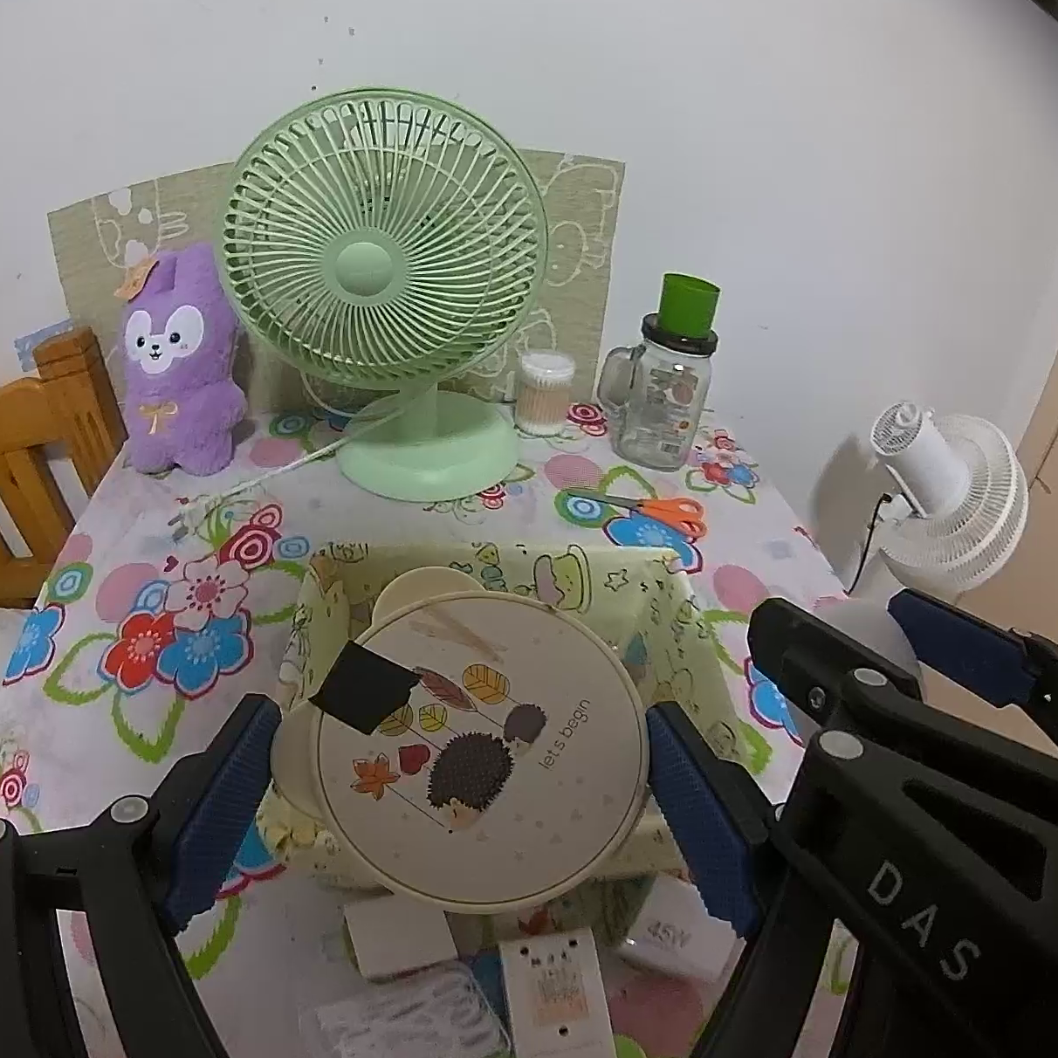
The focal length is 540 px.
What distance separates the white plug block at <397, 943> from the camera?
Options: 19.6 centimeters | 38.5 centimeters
19.6 centimeters
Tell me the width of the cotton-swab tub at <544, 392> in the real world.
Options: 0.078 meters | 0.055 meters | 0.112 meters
0.055 meters
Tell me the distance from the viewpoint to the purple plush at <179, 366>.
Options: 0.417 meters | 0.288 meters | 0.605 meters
0.417 meters
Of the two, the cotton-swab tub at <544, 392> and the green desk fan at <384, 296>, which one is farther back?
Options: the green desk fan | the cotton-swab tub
the cotton-swab tub
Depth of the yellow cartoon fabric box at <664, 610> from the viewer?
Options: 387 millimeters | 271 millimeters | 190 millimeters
271 millimeters
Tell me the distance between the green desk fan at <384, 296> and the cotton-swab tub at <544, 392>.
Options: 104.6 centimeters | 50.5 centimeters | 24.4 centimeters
24.4 centimeters
